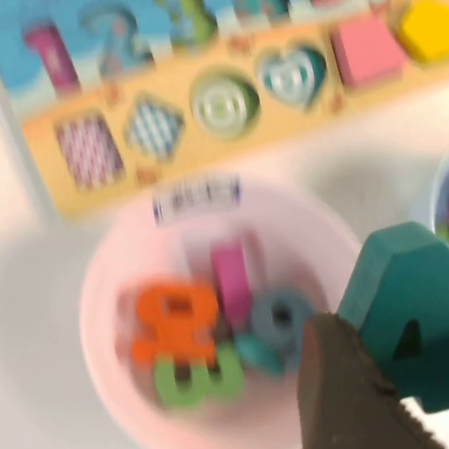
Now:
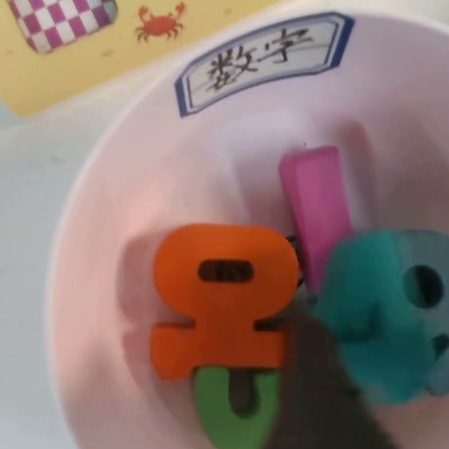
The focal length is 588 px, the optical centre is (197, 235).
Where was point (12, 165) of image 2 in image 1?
[58, 245]
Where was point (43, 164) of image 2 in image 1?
[76, 245]
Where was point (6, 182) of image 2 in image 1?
[54, 255]
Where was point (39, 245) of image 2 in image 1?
[70, 293]
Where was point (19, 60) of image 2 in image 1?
[69, 187]
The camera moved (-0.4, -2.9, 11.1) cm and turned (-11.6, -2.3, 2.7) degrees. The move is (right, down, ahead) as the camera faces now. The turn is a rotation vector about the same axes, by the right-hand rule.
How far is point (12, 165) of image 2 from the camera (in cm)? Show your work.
Match in image 1: (58, 245)
Lens distortion: small
Without the rotation = (58, 245) rotated by (11.6, 2.3, -2.7) degrees = (79, 131)
Shift in x = 79 − 12 = 67 px
Pixels from centre = 79 − 197 = -118 px
Depth = (focal length × move right − pixels from centre × move ahead) ÷ shift = (588 × (-0.4) − (-118) × 11.1) ÷ 67 = (-235.2 − (-1309.8)) ÷ 67 = 1074.6 ÷ 67 = 16.0 cm
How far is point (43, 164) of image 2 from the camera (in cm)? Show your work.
Match in image 1: (76, 245)
Lens distortion: small
Without the rotation = (76, 245) rotated by (11.6, 2.3, -2.7) degrees = (97, 130)
Shift in x = 97 − 43 = 54 px
Pixels from centre = 97 − 197 = -100 px
Depth = (focal length × move right − pixels from centre × move ahead) ÷ shift = (588 × (-0.4) − (-100) × 11.1) ÷ 54 = (-235.2 − (-1110)) ÷ 54 = 874.8 ÷ 54 = 16.2 cm
